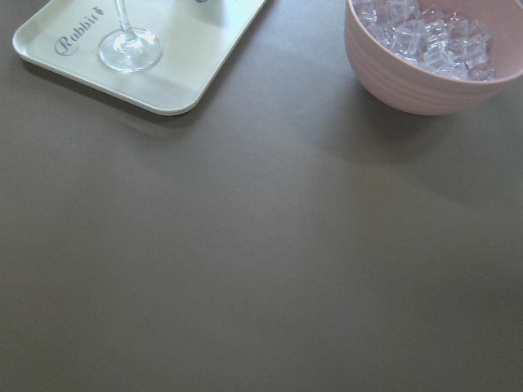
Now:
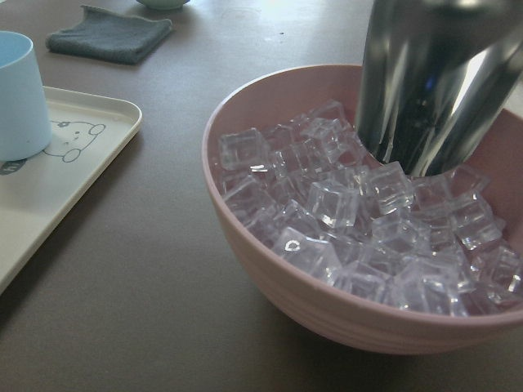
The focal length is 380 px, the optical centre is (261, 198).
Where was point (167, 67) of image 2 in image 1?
out of view
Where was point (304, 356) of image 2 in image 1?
[384, 116]
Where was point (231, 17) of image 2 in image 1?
out of view
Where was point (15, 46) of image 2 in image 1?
out of view
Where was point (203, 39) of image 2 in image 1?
out of view
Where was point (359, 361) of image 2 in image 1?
[411, 123]
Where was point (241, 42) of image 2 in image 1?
out of view
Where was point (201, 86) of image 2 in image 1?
out of view
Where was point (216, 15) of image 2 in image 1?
out of view
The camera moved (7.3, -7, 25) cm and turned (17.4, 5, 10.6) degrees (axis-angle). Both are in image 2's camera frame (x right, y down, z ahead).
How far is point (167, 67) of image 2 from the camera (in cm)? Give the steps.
Match in image 1: out of view, so can't triangulate
Depth ≈ 46.2 cm
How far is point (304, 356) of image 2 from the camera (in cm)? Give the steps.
Match in image 1: (384, 116)
Lens distortion: small
With the camera's turn undone = (384, 116) rotated by (-17.4, -5, -10.6) degrees = (340, 215)
Parallax in y = 215 - 356 = -141 px
Pixels from centre = 215 - 198 = 17 px
Depth = (focal length * move down - pixels from centre * move ahead) / parallax = (380 * (-7) - 17 * 25) / (-141) = (-2660 - 425) / (-141) = -3085 / (-141) = 21.9 cm
